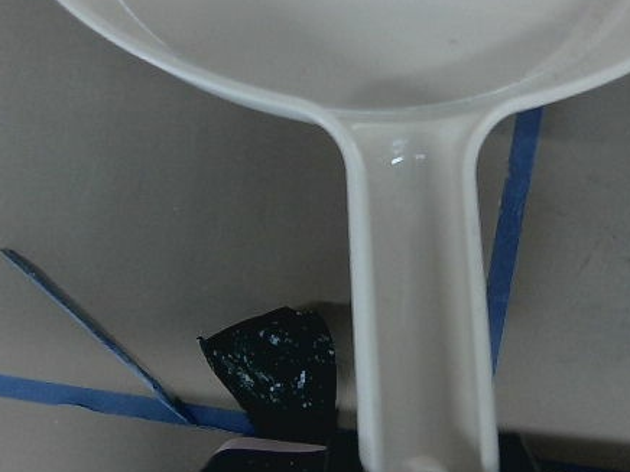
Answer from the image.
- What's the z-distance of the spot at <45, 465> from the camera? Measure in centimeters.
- 29.1 cm.
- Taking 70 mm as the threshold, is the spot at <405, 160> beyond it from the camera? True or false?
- True
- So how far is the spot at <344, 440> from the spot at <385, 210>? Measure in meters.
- Looks like 0.052 m.
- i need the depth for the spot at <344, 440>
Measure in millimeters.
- It's 146 mm away.
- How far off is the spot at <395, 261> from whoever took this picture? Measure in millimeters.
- Its depth is about 152 mm.
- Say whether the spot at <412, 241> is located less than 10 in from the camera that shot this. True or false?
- True
